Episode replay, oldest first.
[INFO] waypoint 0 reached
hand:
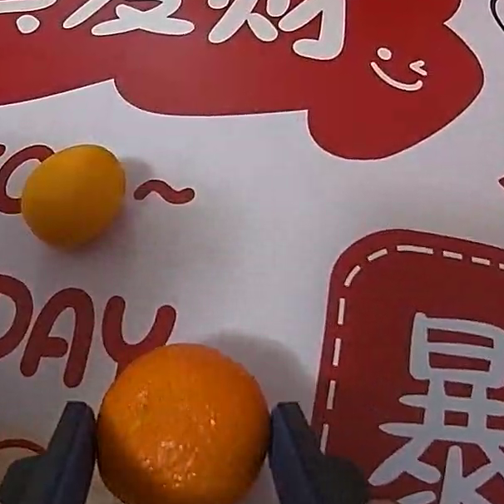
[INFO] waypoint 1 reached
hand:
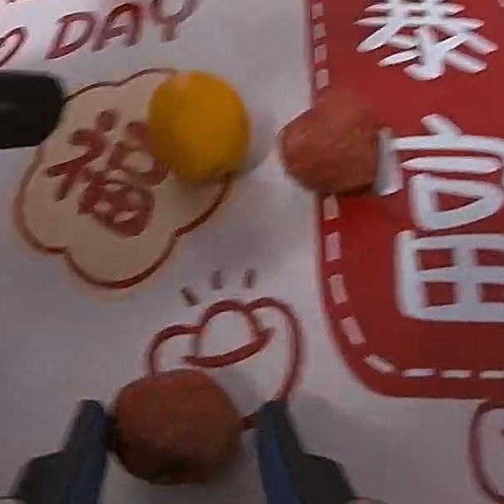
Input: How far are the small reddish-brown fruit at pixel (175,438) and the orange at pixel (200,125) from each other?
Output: 8.6 centimetres
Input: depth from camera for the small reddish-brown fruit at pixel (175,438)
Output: 11.5 centimetres
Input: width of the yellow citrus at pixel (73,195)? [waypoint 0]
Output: 3.6 centimetres
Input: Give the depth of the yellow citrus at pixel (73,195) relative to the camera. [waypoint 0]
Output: 15.2 centimetres
